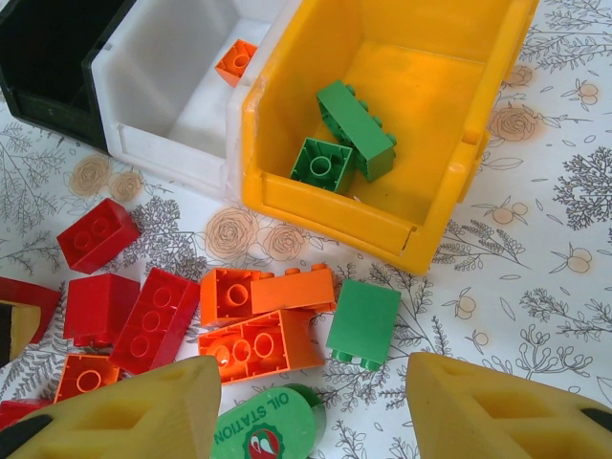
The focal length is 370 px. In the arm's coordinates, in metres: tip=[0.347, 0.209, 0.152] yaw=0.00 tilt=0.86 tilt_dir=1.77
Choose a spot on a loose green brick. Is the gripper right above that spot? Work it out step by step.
Loose green brick: pixel (363, 323)
Going straight down, the gripper lands at: (364, 378)
Offset right in the image ≈ 0.004 m
Offset up in the image ≈ 0.026 m
Image right, in the arm's axes = (cos(yaw), sin(yaw)) = (cos(0.00), sin(0.00)) = (1.000, 0.000)
Image up, in the arm's axes = (-sin(yaw), cos(yaw)) = (0.000, 1.000)
Move = offset right × image right + offset up × image up = 0.004 × (1.000, 0.000) + 0.026 × (0.000, 1.000) = (0.004, 0.026) m
New position = tip + move = (0.347, 0.209) + (0.004, 0.026) = (0.351, 0.235) m
Distance to move = √(0.004² + 0.026²) = 0.026 m
Lined up (within 0.02 m)? 0.026 ≥ 0.02, so no
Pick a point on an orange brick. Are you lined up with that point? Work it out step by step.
Orange brick: pixel (235, 60)
Going straight down, the gripper lands at: (364, 378)
Offset right in the image ≈ -0.079 m
Offset up in the image ≈ 0.231 m
Image right, in the arm's axes = (cos(yaw), sin(yaw)) = (cos(0.00), sin(0.00)) = (1.000, 0.000)
Image up, in the arm's axes = (-sin(yaw), cos(yaw)) = (0.000, 1.000)
Move = offset right × image right + offset up × image up = -0.079 × (1.000, 0.000) + 0.231 × (0.000, 1.000) = (-0.079, 0.231) m
New position = tip + move = (0.347, 0.209) + (-0.079, 0.231) = (0.268, 0.440) m
Distance to move = √((-0.079)² + 0.231²) = 0.244 m
Lined up (within 0.02 m)? 0.244 ≥ 0.02, so no
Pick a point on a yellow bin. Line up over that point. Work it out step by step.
Yellow bin: pixel (325, 206)
Going straight down, the gripper lands at: (364, 378)
Offset right in the image ≈ -0.011 m
Offset up in the image ≈ 0.090 m
Image right, in the arm's axes = (cos(yaw), sin(yaw)) = (cos(0.00), sin(0.00)) = (1.000, 0.000)
Image up, in the arm's axes = (-sin(yaw), cos(yaw)) = (0.000, 1.000)
Move = offset right × image right + offset up × image up = -0.011 × (1.000, 0.000) + 0.090 × (0.000, 1.000) = (-0.011, 0.090) m
New position = tip + move = (0.347, 0.209) + (-0.011, 0.090) = (0.336, 0.299) m
Distance to move = √((-0.011)² + 0.090²) = 0.091 m
Lined up before moving (within 0.02 m)? 0.091 ≥ 0.02, so no
